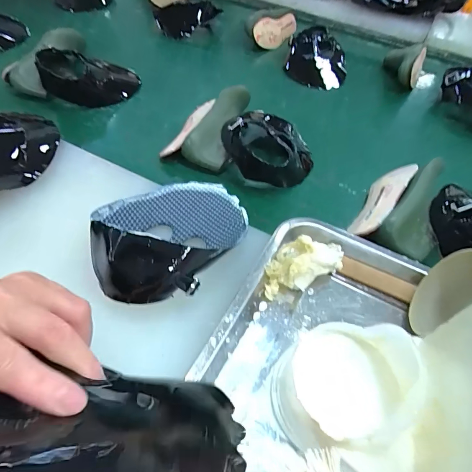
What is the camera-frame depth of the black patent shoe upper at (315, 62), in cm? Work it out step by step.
Edge pixels: (317, 25), (317, 89)
Physical size across the line of sight ≈ 14.4 cm
Apparent size = 89 - 25 = 64 px
Focal length ≈ 330 px
Distance = focal length × physical size / apparent size = 330 × 14.4 / 64 = 74.2 cm
